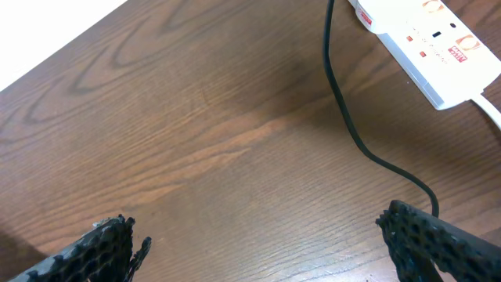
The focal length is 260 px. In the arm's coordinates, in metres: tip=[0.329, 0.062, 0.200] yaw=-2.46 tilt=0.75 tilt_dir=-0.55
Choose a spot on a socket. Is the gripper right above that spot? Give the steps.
Socket: pixel (430, 51)
Where the gripper would land: (303, 217)
Error right in the image ≈ 0.139 m
Error up in the image ≈ 0.164 m
Image right, in the arm's axes = (cos(yaw), sin(yaw)) = (cos(-2.46), sin(-2.46)) = (-0.777, -0.630)
Image up, in the arm's axes = (-sin(yaw), cos(yaw)) = (0.630, -0.777)
Move = error right · image right + error up · image up = 0.139 · (-0.777, -0.630) + 0.164 · (0.630, -0.777) = (-0.005, -0.215) m
New position = tip + move = (0.329, 0.062) + (-0.005, -0.215) = (0.324, -0.153) m
Length of the move = √((-0.005)² + (-0.215)²) = 0.215 m
Lined up (within 0.02 m)? 0.215 ≥ 0.02, so no
